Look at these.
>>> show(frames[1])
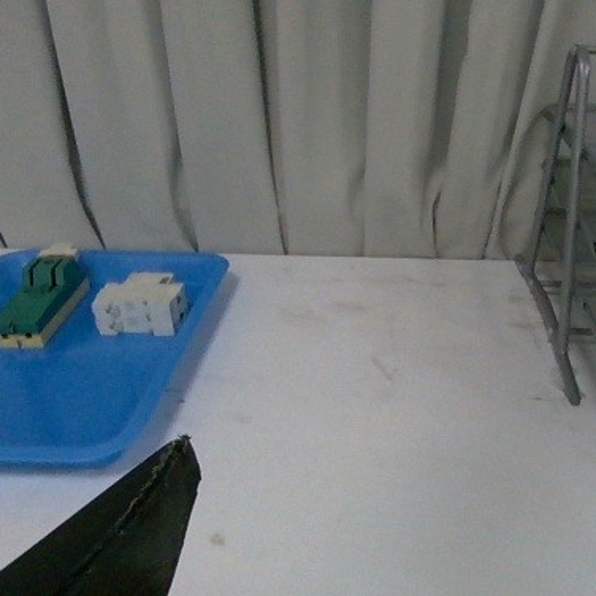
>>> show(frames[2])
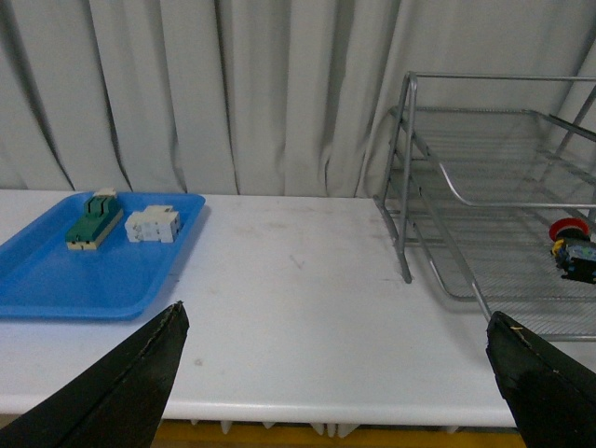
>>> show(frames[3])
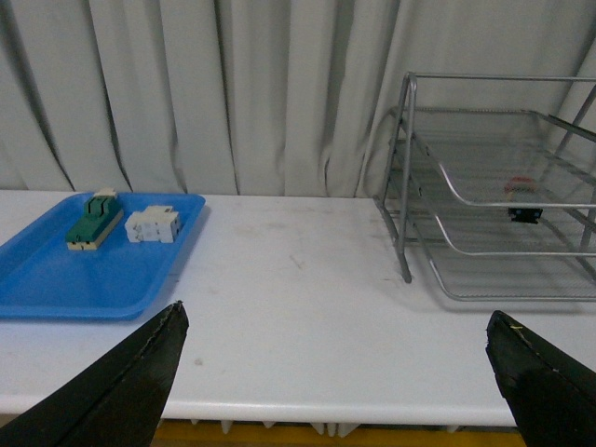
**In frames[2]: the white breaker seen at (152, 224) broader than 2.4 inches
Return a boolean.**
true

